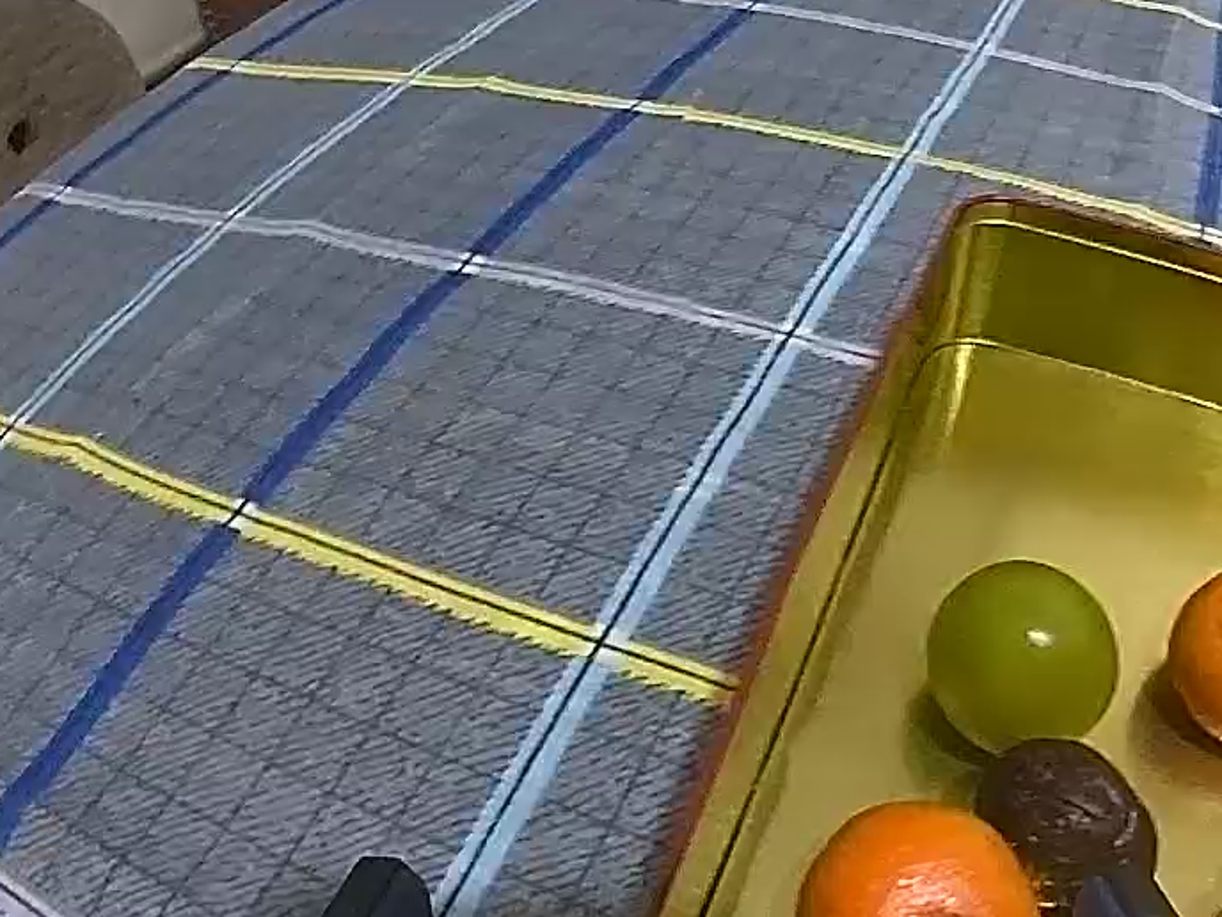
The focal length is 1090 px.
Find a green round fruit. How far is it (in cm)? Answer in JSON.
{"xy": [1023, 645], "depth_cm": 18.8}
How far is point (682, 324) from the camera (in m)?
0.292
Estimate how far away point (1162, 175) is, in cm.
35.1
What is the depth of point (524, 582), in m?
0.238
